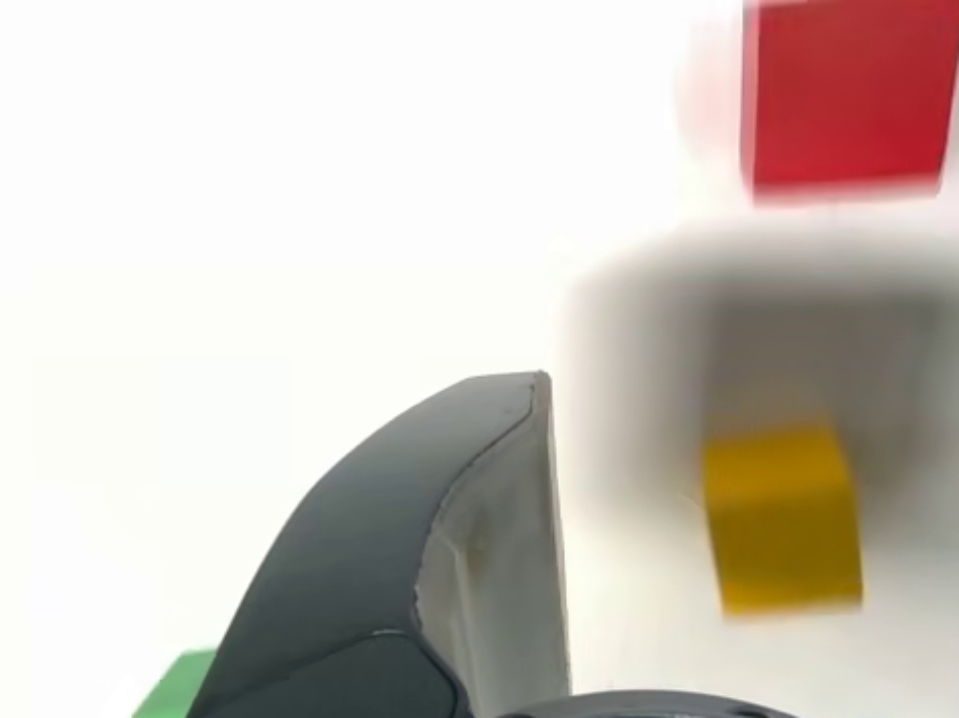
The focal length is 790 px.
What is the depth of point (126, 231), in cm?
24.6
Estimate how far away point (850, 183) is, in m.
0.175
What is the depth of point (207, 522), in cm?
29.8
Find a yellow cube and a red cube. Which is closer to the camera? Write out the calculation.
Yellow cube: at (779, 516), depth ≈ 21.9 cm
Red cube: at (850, 90), depth ≈ 16.6 cm
Comparison: 16.6 < 21.9
Answer: red cube
